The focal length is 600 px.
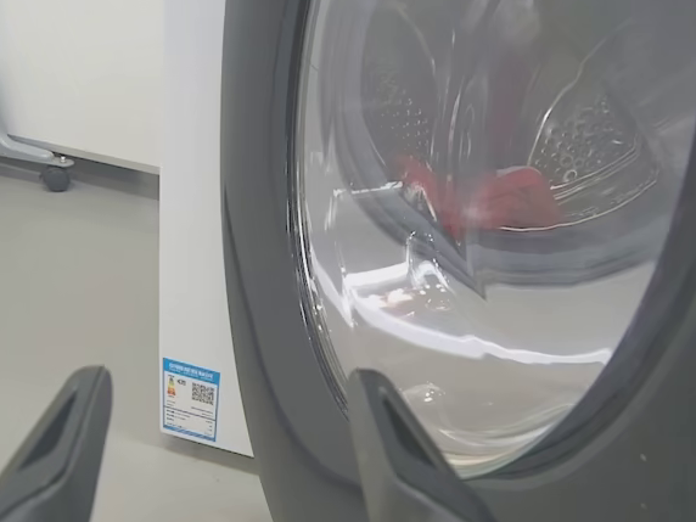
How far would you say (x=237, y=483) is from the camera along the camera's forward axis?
61.0 centimetres

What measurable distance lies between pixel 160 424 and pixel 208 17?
0.447 metres

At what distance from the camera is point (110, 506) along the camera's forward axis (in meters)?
0.548

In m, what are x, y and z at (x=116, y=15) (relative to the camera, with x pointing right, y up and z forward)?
(-0.383, 0.410, 0.958)

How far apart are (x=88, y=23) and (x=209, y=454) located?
761 millimetres

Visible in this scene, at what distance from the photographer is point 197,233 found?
1.633ft

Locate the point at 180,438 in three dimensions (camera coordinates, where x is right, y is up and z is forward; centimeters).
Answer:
(-18.6, -20.2, 64.4)

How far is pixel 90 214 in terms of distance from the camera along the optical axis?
102.7 centimetres

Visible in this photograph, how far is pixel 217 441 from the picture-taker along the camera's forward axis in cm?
61.7

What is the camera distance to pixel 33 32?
0.988 m

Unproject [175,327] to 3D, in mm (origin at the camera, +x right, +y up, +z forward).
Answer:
(-163, -65, 550)

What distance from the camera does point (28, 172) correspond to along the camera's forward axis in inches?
43.60

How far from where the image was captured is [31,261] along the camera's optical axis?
0.876 metres

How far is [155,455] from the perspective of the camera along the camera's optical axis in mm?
616
